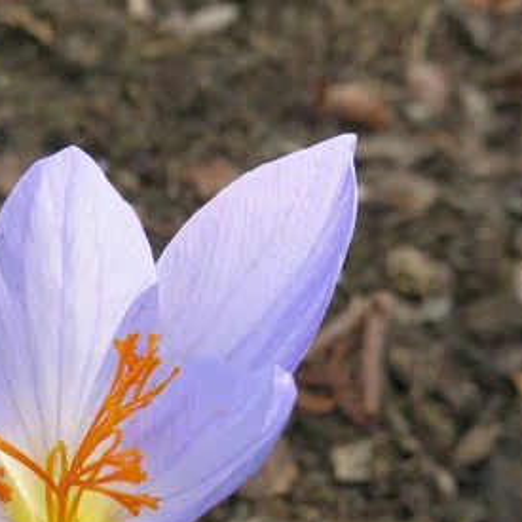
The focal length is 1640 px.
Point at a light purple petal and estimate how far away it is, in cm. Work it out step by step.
Pixel: (54, 300)
Edges: (23, 448), (84, 152)
Size in the image = √((84 - 23)² + (448 - 152)²) = 302 px
Real size ≈ 3.5 cm
Depth = focal length · real size / size in the image = 1640 · 3.5 / 302 = 19.0 cm
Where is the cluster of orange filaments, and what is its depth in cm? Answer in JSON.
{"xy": [59, 462], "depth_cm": 19.7}
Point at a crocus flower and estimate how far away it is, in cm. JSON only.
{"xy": [67, 391], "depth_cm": 19.3}
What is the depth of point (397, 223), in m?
0.287
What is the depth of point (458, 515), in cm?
25.2
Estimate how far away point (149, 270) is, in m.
0.185
